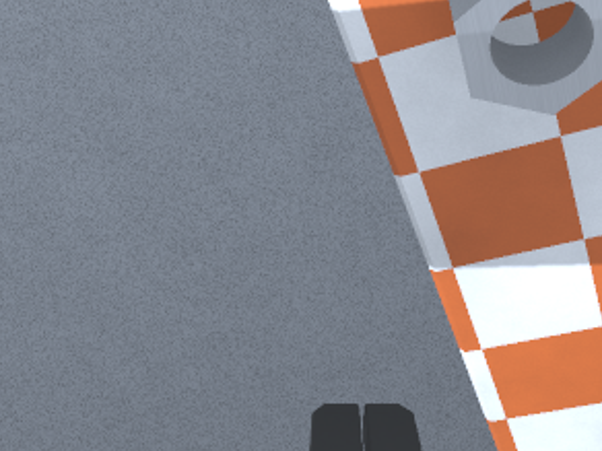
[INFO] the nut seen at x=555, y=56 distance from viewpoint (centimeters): 22.4
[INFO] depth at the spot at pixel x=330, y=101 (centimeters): 98.6
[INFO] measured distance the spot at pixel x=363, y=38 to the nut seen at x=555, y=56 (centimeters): 5.0
